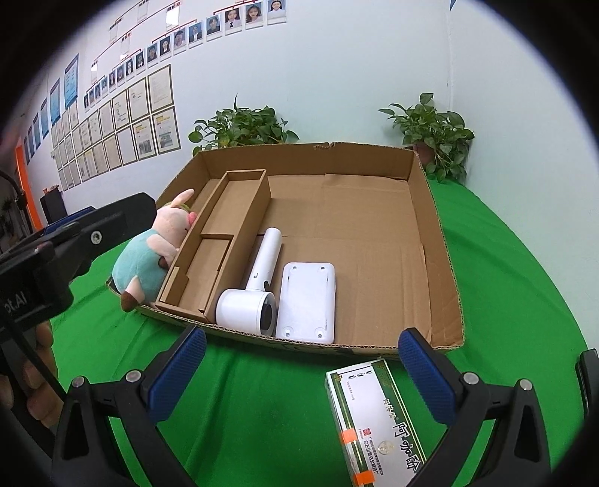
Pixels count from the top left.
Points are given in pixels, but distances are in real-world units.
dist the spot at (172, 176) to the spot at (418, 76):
1.54 meters
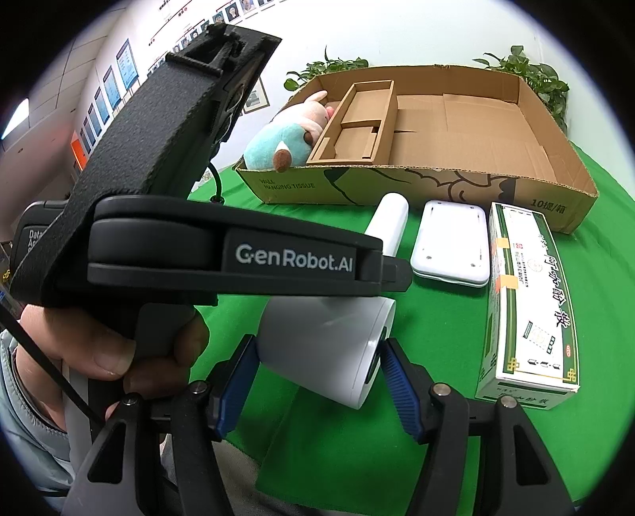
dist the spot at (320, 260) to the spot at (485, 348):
0.14 meters
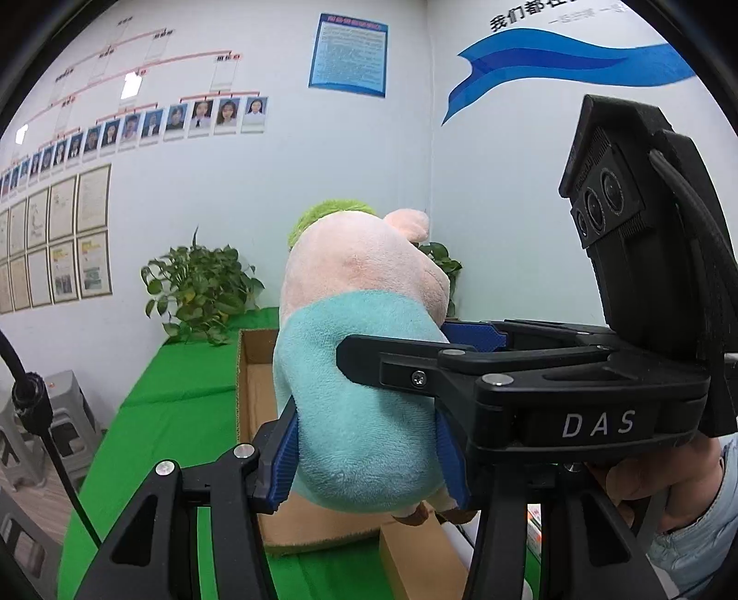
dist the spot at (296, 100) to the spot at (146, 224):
1.02 meters
